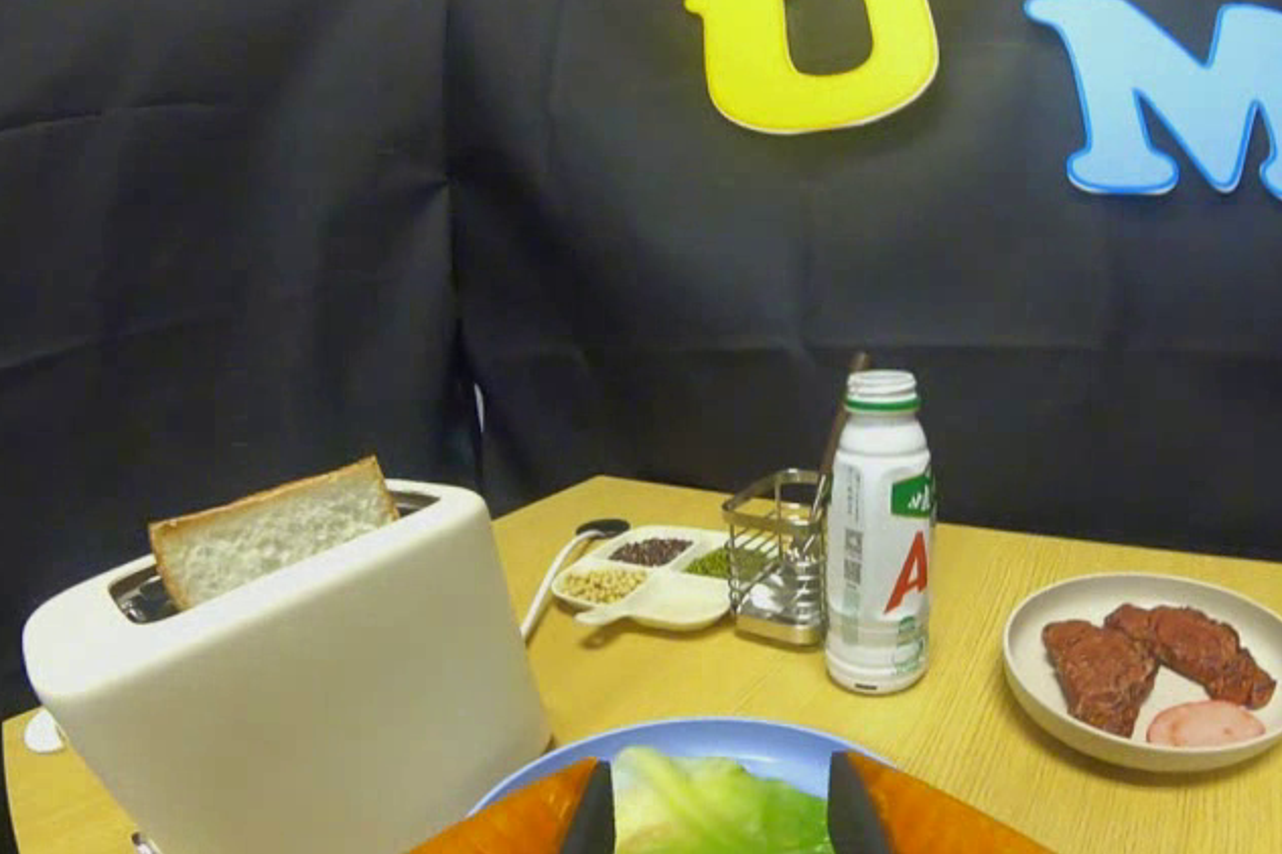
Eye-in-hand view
Prompt: How wide is the tall white plastic bottle, so I know how far to open the claw?
Response: 2.3 inches

Prompt: In terms of distance to the camera, which is greater: the boxy white toaster or the tall white plastic bottle?
Response: The tall white plastic bottle

Prompt: Estimate depth: the round cream bowl.
Response: 13.0 inches

